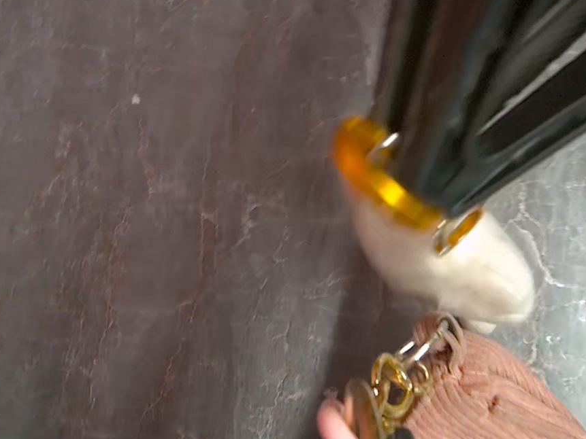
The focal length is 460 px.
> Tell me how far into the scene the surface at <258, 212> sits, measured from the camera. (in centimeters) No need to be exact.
31 cm
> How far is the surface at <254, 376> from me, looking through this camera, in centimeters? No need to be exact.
29 cm
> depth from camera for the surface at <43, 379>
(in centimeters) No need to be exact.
32 cm
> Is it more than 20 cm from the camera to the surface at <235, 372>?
yep
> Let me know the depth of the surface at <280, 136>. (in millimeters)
320 mm
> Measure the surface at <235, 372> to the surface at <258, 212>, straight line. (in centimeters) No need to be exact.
9 cm
